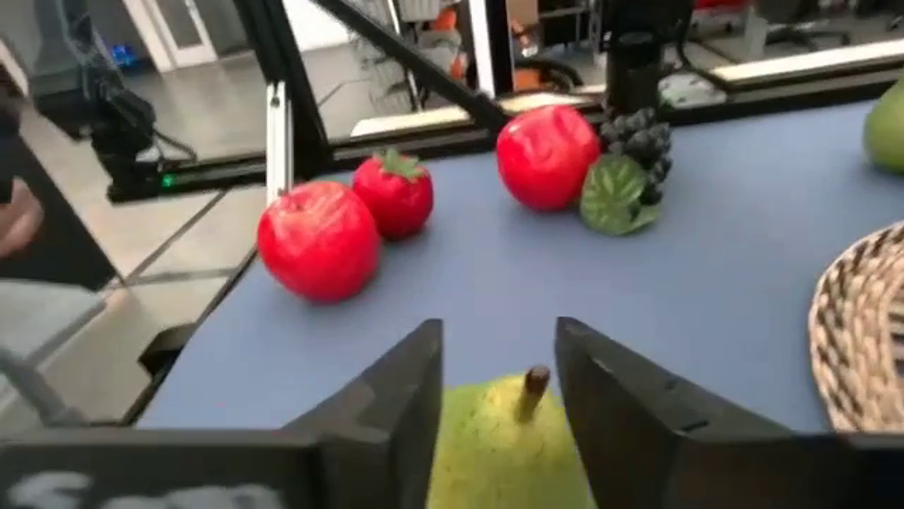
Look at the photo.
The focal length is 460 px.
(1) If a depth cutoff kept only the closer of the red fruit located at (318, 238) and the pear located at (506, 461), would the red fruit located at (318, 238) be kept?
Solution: no
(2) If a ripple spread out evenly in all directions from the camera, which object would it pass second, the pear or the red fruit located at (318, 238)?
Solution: the red fruit
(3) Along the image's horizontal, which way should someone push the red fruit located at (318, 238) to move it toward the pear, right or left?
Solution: right
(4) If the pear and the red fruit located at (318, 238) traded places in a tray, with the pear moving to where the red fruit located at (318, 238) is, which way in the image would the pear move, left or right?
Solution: left
